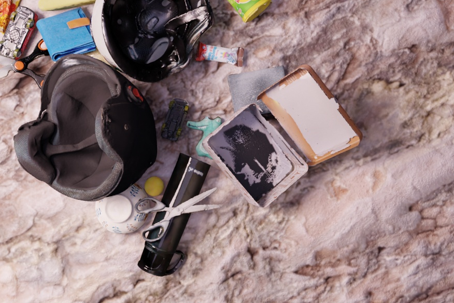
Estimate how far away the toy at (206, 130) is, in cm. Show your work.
Opposite edges: (207, 116), (207, 157)
Real span parallel to the image plane ≈ 8.6 cm
Apparent span = 157 - 116 = 41 px
Focal length ≈ 480 px
Depth = focal length × real span / apparent span = 480 × 8.6 / 41 = 100.7 cm
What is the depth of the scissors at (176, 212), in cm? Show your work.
Opposite edges: (137, 202), (214, 191)
Real span parallel to the image plane ≈ 15.2 cm
Apparent span = √((214 - 137)² + (202 - 191)²) = 78 px
Depth = focal length × real span / apparent span = 480 × 15.2 / 78 = 93.5 cm
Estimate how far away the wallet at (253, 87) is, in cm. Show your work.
Opposite edges: (228, 76), (284, 76)
Real span parallel to the image plane ≈ 11.9 cm
Apparent span = 284 - 228 = 56 px
Depth = focal length × real span / apparent span = 480 × 11.9 / 56 = 102.0 cm
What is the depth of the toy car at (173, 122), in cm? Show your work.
Opposite edges: (181, 98), (168, 139)
Real span parallel to the image plane ≈ 9.0 cm
Apparent span = √((181 - 168)² + (139 - 98)²) = 43 px
Depth = focal length × real span / apparent span = 480 × 9.0 / 43 = 100.5 cm
